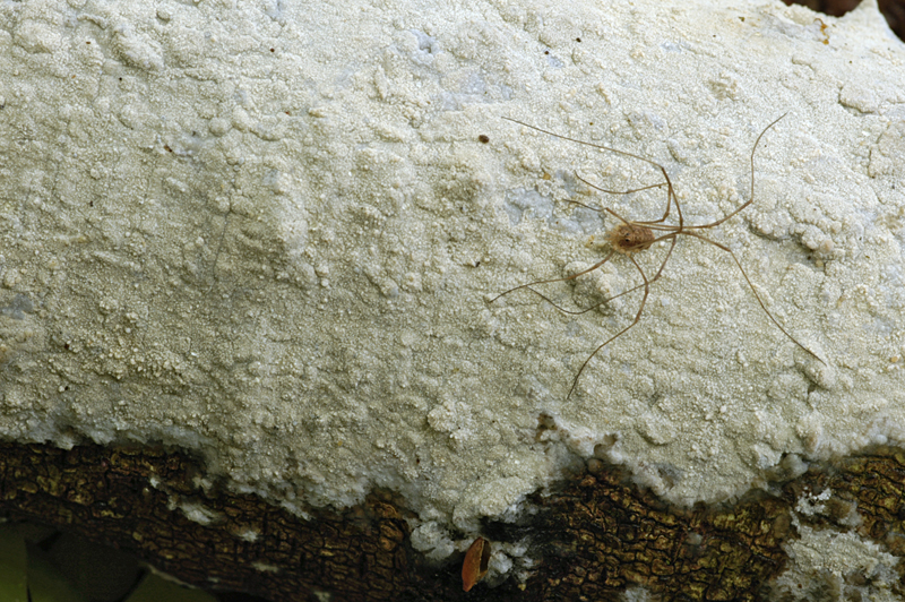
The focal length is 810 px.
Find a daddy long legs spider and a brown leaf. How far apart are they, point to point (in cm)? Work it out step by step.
Daddy long legs spider: at (644, 241), depth ≈ 13.0 cm
Brown leaf: at (475, 562), depth ≈ 13.1 cm
Gap in the image plane ≈ 5.9 cm
Depth gap = 13.1 - 13.0 = 0.1 cm
Straight-line distance = sqrt(gap in the image plane^2 + depth gap^2) = sqrt(5.9^2 + 0.1^2) = 5.9 cm
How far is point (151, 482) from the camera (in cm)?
13.8
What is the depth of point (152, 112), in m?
0.132
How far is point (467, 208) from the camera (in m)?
0.131
